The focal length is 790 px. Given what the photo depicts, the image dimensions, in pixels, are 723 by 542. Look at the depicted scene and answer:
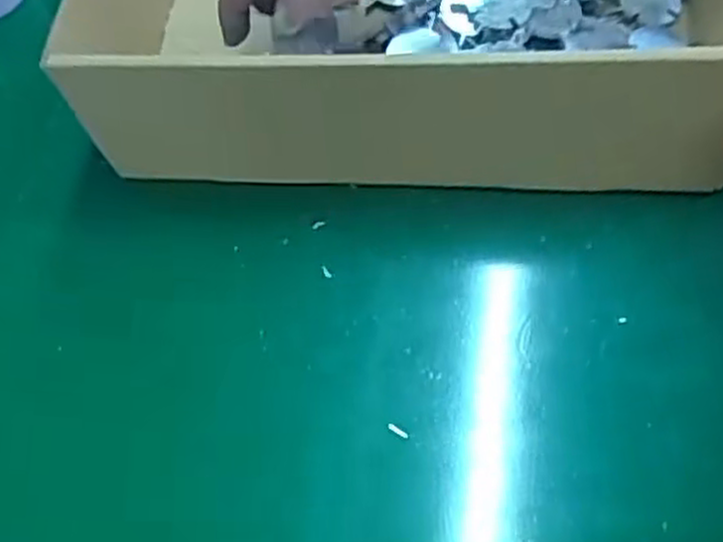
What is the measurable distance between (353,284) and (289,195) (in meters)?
0.061

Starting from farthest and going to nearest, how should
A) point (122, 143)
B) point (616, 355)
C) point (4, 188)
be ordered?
point (4, 188), point (122, 143), point (616, 355)

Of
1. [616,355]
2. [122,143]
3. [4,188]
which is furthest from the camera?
[4,188]

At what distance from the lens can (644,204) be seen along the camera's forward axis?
1.185 feet

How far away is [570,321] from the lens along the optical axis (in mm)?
336

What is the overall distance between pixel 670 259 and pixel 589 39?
0.422 feet

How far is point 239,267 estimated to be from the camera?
36.9 cm

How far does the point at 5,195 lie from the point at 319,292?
0.193m

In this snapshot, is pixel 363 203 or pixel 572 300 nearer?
pixel 572 300

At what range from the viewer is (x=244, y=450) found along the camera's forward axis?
332mm

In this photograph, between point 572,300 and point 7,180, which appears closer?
point 572,300

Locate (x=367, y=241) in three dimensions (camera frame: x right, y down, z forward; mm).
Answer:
(4, -14, 368)

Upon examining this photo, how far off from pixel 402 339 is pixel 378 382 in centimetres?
2.1

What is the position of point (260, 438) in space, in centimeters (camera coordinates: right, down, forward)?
(-4.1, 7.0, 33.1)

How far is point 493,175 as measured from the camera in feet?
1.218

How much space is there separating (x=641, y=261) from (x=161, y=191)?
234 millimetres

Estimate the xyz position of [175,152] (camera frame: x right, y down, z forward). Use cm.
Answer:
(-8.4, -5.4, 37.1)

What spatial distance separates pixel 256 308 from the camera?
35.6 cm

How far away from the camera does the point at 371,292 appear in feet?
1.154

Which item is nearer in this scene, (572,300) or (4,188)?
(572,300)

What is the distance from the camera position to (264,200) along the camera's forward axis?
0.387 meters

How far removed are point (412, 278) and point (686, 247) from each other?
12.5 centimetres

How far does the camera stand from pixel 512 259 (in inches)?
14.05
